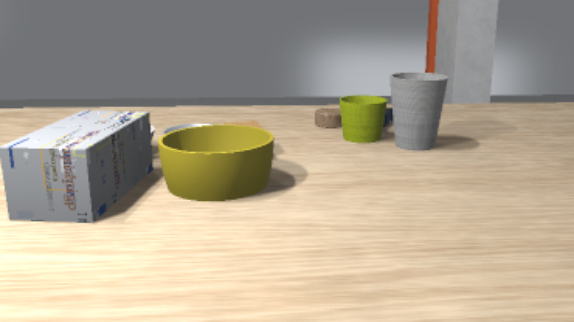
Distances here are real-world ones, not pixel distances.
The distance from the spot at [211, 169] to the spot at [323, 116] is 33 centimeters.
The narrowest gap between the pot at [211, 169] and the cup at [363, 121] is 17 centimeters.
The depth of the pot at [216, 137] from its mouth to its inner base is 5 centimeters.
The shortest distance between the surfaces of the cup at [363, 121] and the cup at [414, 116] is 1 centimeter.
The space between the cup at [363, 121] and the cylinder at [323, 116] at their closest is 4 centimeters.
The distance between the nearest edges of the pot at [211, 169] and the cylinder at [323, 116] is 22 centimeters.
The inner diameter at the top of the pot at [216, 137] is 11 centimeters.
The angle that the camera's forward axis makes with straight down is 73 deg.
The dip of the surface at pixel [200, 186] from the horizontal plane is 80 deg.
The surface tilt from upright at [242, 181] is 10 deg.
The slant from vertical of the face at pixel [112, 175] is 0 deg.
